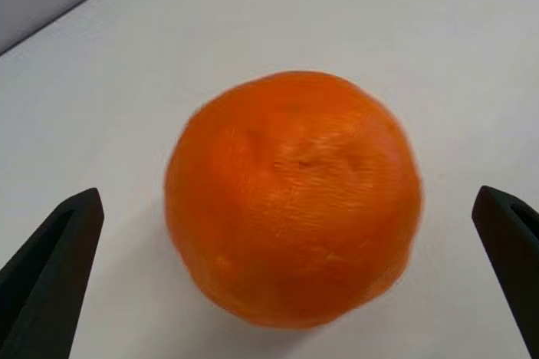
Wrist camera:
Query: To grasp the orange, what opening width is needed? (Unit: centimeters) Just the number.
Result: 7.1
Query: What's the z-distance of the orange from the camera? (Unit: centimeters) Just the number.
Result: 12.0
